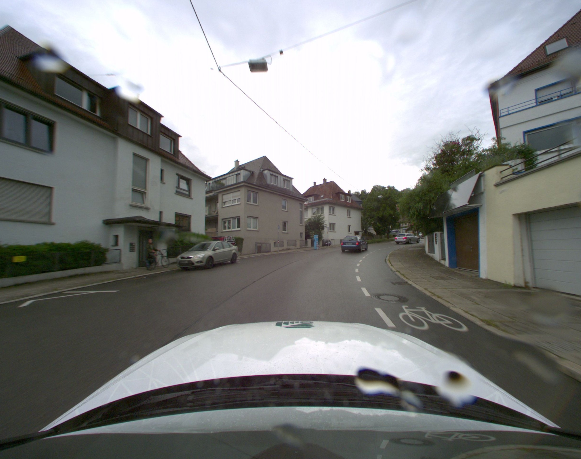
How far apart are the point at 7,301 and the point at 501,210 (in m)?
14.2

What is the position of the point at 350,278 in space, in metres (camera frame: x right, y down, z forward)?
(2.10, 1.70, 8.07)

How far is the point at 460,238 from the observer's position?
9884 mm

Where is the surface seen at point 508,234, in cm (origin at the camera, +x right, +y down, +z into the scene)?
(625, 16, 659)

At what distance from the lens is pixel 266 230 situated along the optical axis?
94.1ft

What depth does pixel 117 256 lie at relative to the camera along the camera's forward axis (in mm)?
12393

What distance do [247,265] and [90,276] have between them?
275 inches

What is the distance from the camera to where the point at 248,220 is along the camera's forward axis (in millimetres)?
26952

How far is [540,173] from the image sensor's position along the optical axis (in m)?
5.65

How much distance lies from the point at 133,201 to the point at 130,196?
517 mm

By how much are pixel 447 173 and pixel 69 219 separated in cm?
1872

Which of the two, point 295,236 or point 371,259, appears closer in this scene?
point 371,259

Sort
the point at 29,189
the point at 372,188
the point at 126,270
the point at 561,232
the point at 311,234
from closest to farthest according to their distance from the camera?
1. the point at 561,232
2. the point at 29,189
3. the point at 126,270
4. the point at 311,234
5. the point at 372,188

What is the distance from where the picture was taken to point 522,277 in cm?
633

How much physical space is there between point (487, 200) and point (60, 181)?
17.3 meters

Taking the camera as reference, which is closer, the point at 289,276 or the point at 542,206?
the point at 542,206

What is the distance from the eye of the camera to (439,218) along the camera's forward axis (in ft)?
41.2

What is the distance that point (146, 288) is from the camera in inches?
284

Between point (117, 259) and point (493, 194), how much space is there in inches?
657

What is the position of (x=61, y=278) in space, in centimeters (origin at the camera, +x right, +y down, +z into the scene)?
(-952, 202, 957)

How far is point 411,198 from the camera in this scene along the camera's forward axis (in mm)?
12258

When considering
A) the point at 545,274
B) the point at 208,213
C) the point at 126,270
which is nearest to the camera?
the point at 545,274

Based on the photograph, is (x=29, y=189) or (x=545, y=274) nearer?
(x=545, y=274)
